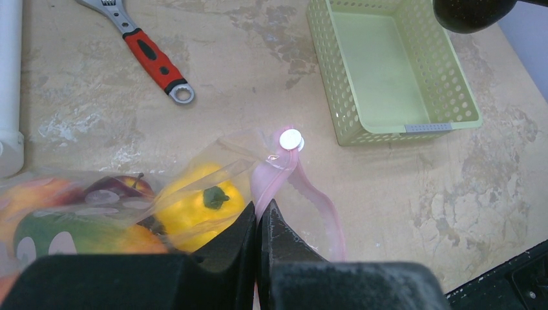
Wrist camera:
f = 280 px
Distance of the red fruit at (115, 187) relative to the yellow pepper at (197, 207)? Reply in plain English.
Answer: The vector from the yellow pepper at (197, 207) to the red fruit at (115, 187) has a length of 9.5 cm.
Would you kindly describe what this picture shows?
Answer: A dark gripper is at a clear bag of colourful produce on a beige, mottled surface, with a pale green basket and a red-and-black handled wrench nearby.
Between the yellow pepper at (197, 207) and pixel (384, 14), what's closest to the camera? Reply in plain English.
Answer: Of the yellow pepper at (197, 207) and pixel (384, 14), nearest the camera position is the yellow pepper at (197, 207).
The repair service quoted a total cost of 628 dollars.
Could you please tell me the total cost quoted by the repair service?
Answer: 628 dollars
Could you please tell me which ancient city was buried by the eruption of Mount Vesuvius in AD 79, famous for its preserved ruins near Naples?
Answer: Pompeii
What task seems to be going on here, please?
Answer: The gripper seems to be handling a clear plastic bag of produce.
So how far away from us is pixel (70, 103) in this picture? Reply in plain English.
Answer: The camera sees pixel (70, 103) at a depth of 35.2 cm.
Estimate how far from the lens the red fruit at (115, 187) is. Reply in plain English.
Answer: The red fruit at (115, 187) lies at roughly 26.2 cm from the camera.
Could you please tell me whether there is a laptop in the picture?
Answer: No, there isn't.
